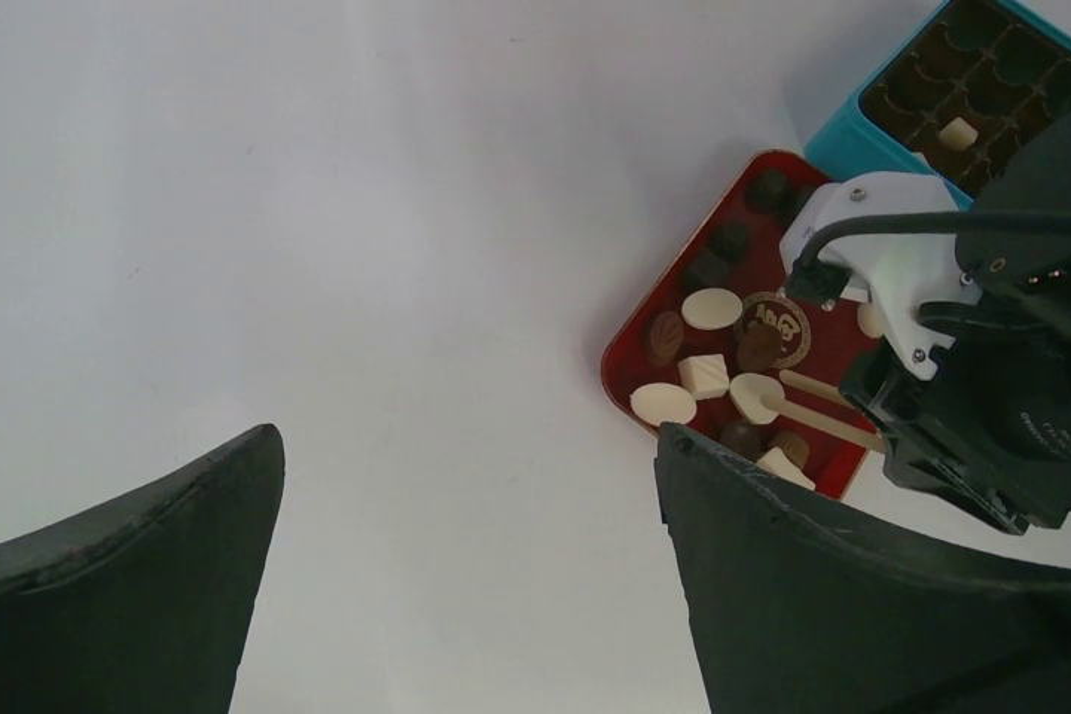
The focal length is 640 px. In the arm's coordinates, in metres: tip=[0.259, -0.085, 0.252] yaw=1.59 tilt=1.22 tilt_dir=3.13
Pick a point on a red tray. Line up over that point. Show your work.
Red tray: pixel (820, 350)
Going straight down, the gripper lands at: (440, 526)
Gap right in the picture ≈ 0.256 m
Gap up in the picture ≈ 0.115 m
Picture right, in the arm's axes = (cos(yaw), sin(yaw)) = (cos(1.59), sin(1.59)) = (-0.019, 1.000)
Picture up, in the arm's axes = (-sin(yaw), cos(yaw)) = (-1.000, -0.019)
Move = gap right × picture right + gap up × picture up = 0.256 × (-0.019, 1.000) + 0.115 × (-1.000, -0.019) = (-0.120, 0.254) m
New position = tip + move = (0.259, -0.085) + (-0.120, 0.254) = (0.139, 0.169) m
Length of the move = √((-0.120)² + 0.254²) = 0.281 m
Lined up to begin with (within 0.02 m)? 0.281 ≥ 0.02, so no
